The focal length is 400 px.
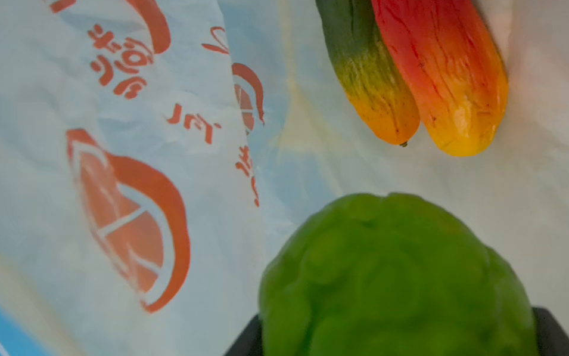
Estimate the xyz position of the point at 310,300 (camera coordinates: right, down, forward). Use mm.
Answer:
(6, 21, 82)

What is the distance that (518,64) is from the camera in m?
0.17

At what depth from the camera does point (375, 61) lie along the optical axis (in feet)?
0.74

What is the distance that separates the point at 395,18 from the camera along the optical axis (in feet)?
0.57

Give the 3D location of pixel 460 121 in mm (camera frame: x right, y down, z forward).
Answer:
(87, -25, 182)

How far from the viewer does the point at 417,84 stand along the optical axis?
0.612 feet

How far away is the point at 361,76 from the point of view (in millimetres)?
234

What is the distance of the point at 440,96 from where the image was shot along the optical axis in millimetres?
180

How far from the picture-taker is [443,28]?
0.539 feet

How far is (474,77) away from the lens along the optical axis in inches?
6.76

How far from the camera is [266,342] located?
0.284ft
